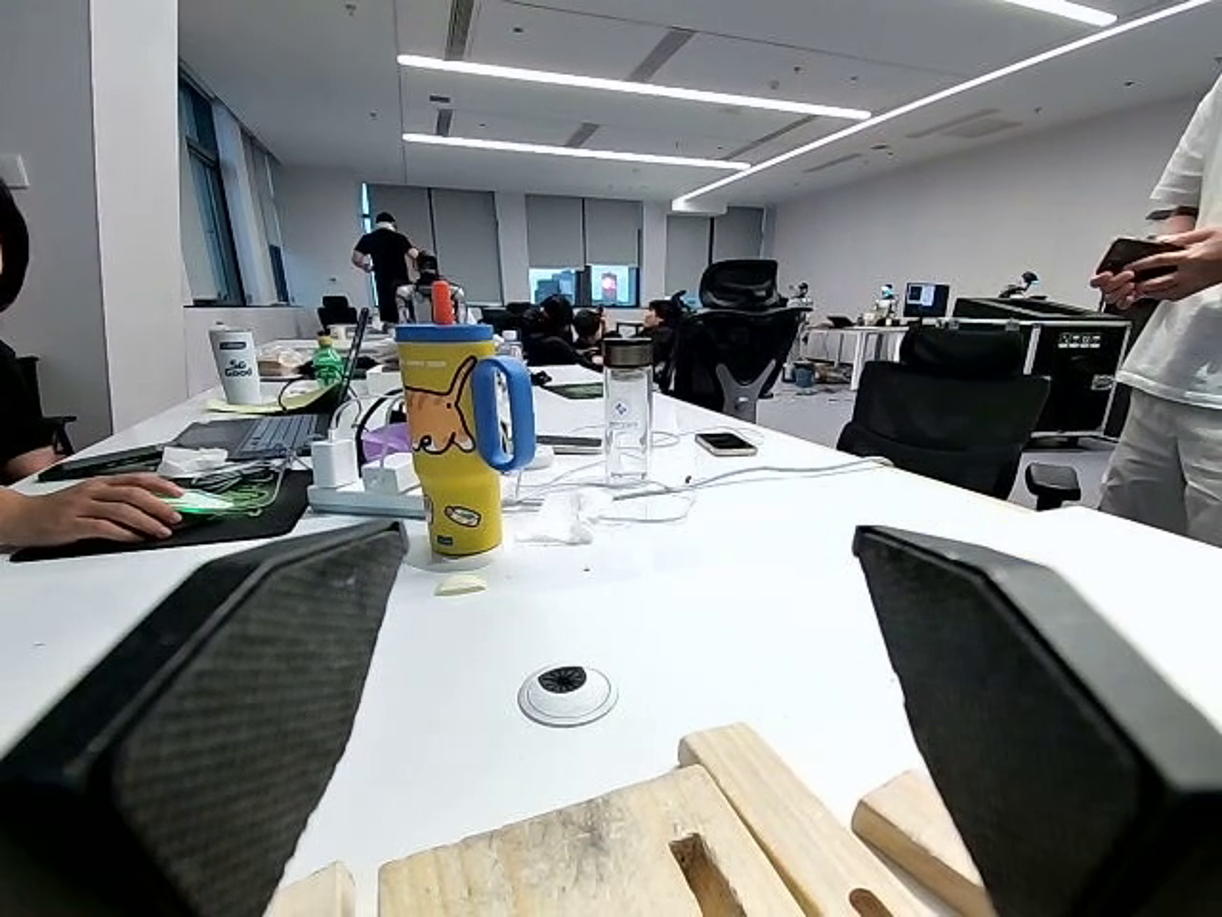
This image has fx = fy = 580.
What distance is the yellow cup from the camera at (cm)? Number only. 48.8
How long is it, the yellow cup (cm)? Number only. 20.7
